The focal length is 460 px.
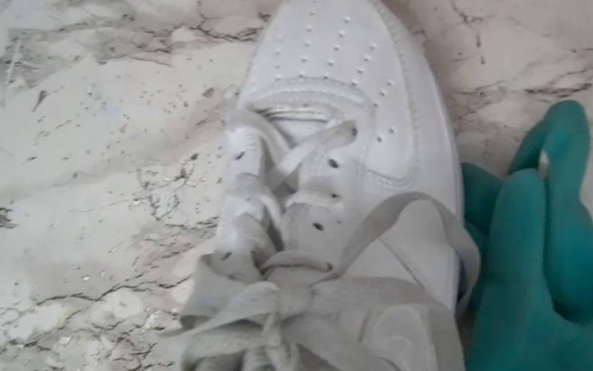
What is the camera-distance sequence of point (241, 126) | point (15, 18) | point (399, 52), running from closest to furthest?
point (241, 126), point (399, 52), point (15, 18)

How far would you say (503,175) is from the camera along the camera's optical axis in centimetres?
21.8

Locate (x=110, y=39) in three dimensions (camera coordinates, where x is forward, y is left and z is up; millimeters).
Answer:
(299, 110, 79)

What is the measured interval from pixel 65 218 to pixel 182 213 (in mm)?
68

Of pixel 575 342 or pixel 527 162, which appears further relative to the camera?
pixel 527 162

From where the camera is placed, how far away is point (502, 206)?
6.86 inches

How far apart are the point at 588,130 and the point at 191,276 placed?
0.626 ft

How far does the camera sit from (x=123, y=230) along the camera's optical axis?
252mm

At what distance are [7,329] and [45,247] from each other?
1.72 inches

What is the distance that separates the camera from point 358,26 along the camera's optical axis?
0.641ft

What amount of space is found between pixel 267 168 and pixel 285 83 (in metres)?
0.038

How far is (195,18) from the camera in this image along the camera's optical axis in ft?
0.955

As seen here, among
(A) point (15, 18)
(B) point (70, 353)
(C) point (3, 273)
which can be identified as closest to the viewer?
(B) point (70, 353)

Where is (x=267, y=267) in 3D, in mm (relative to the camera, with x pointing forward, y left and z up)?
(128, 8, -22)

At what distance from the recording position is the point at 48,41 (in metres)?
0.308

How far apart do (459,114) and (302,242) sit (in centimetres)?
13.4

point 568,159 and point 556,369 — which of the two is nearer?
point 556,369

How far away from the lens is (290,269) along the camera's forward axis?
0.421 feet

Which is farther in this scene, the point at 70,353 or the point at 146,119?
the point at 146,119

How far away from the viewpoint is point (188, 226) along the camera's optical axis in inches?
9.63

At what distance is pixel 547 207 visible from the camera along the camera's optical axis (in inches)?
6.74

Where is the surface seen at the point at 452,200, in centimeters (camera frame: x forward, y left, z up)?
(17.9, -6.2, -0.6)

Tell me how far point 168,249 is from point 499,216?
0.161 metres
